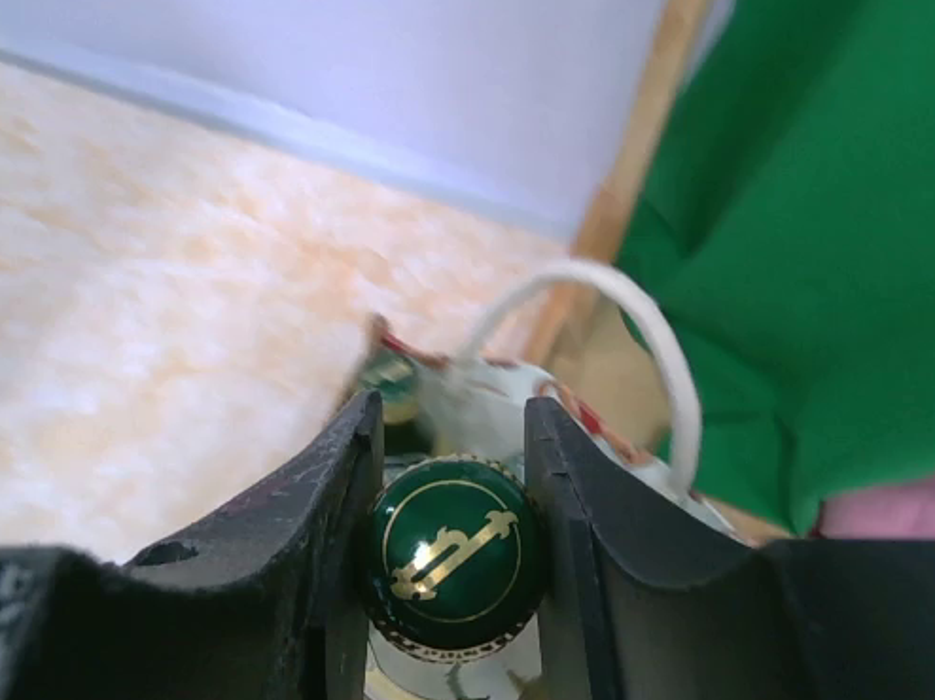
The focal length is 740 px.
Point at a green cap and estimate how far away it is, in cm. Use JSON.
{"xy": [451, 542], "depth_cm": 9.9}
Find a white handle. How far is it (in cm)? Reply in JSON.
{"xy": [599, 277], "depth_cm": 26.8}
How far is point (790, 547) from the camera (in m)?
0.034
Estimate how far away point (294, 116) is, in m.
0.635
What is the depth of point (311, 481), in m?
0.095
